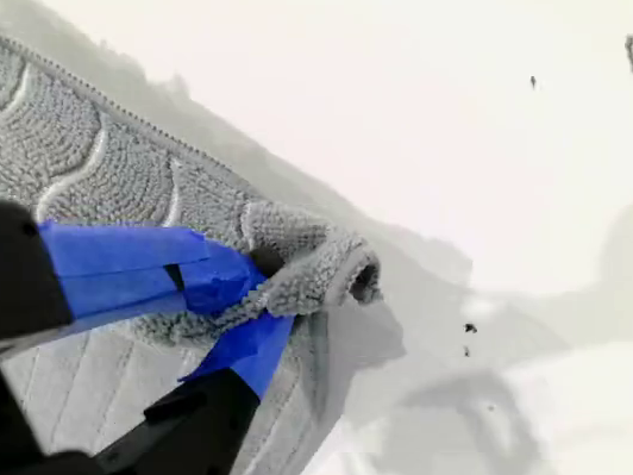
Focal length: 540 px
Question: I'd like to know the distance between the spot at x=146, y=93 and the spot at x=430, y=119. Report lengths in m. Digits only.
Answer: 0.108

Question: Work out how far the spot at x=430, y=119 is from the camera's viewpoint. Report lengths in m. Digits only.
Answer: 0.163

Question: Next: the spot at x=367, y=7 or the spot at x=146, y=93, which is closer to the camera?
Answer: spot at x=367, y=7

